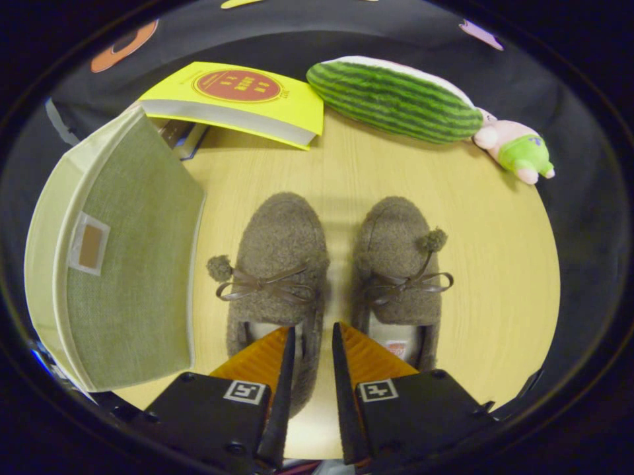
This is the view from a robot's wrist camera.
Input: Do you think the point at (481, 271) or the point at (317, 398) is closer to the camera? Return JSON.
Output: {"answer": "point at (317, 398)"}
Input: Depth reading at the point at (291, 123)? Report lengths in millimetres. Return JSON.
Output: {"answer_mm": 239}
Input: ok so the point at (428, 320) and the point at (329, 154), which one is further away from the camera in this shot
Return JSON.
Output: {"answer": "point at (329, 154)"}
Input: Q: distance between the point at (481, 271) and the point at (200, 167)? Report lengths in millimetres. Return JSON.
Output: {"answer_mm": 441}
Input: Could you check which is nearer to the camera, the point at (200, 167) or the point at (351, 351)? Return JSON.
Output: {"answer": "point at (351, 351)"}
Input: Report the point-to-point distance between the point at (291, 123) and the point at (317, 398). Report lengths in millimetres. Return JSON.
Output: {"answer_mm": 376}
